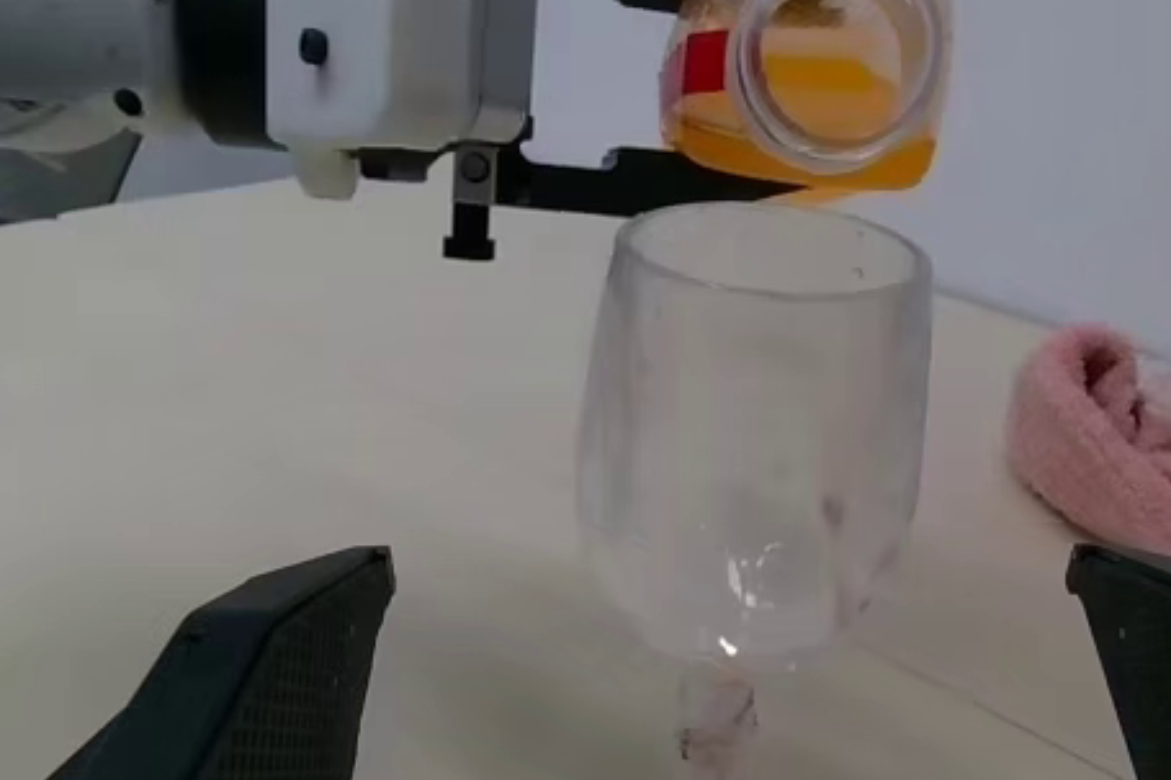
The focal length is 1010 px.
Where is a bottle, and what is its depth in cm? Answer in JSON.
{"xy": [811, 75], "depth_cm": 18.5}
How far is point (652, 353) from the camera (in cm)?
17.3
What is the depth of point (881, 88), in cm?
18.4
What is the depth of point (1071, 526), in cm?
44.2
